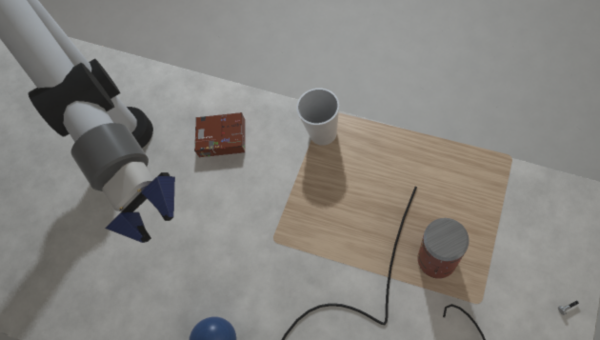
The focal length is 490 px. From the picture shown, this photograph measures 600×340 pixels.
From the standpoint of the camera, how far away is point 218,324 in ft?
2.483

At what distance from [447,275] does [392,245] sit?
104 mm

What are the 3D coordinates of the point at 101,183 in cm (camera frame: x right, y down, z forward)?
(-23.9, 1.7, 61.8)

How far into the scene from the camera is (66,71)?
64.1cm

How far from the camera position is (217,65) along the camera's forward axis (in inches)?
82.65

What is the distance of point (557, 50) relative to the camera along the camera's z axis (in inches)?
74.90

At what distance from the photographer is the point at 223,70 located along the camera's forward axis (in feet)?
6.832

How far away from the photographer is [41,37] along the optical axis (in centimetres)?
63.1

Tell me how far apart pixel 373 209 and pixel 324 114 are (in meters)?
0.204

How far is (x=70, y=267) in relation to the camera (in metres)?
0.901

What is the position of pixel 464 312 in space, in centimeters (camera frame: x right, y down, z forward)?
(26.3, 22.9, 76.4)

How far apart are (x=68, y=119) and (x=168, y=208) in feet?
0.564

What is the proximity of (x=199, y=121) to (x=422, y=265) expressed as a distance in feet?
1.620

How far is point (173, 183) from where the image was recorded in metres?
0.612

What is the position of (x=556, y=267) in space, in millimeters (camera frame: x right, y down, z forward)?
(423, 160, 775)

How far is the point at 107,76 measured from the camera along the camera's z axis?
2.762 feet
